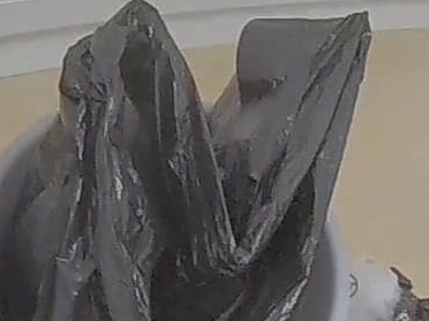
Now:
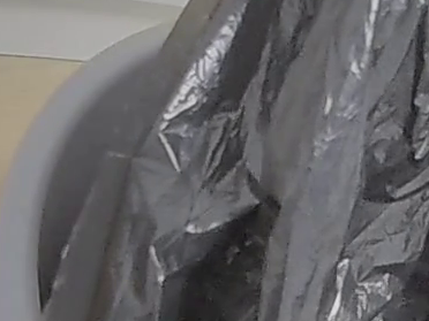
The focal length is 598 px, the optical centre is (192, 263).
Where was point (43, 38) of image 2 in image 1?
out of view
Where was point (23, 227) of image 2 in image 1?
out of view
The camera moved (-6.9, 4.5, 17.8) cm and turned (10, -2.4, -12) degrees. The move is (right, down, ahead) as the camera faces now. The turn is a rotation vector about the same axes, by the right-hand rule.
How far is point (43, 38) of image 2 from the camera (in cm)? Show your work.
Match in image 1: out of view, so can't triangulate
Depth by eye ≈ 48.0 cm
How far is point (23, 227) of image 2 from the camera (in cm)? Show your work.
Match in image 1: out of view, so can't triangulate
Depth by eye ≈ 13.5 cm
